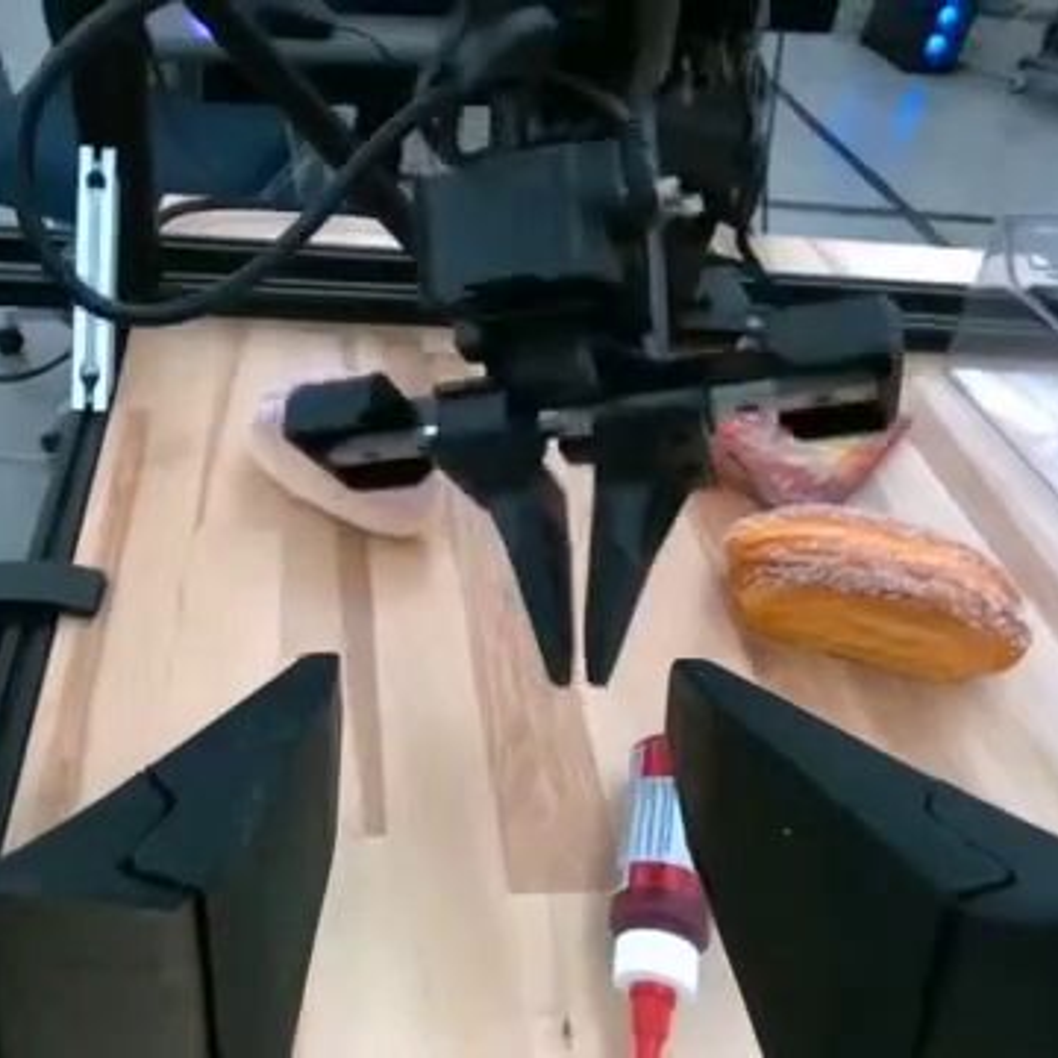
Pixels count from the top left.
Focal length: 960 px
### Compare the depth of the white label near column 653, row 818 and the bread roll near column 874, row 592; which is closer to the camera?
the white label

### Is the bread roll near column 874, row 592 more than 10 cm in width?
no

